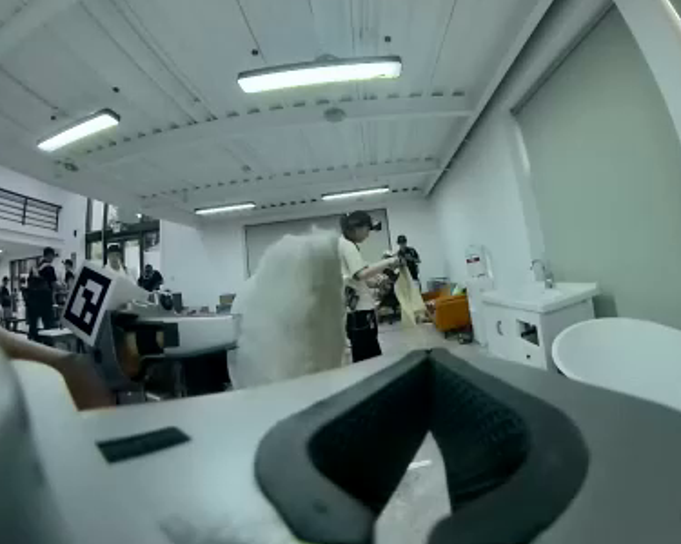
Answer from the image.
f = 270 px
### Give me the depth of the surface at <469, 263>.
It's roughly 10.3 feet from the lens.

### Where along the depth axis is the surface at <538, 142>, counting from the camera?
Depth: 5.8 feet.

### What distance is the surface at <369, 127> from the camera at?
Depth: 10.0 feet.

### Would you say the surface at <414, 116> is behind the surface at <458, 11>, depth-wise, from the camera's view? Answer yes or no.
Yes

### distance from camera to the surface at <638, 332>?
Roughly 2.9 feet from the viewpoint.

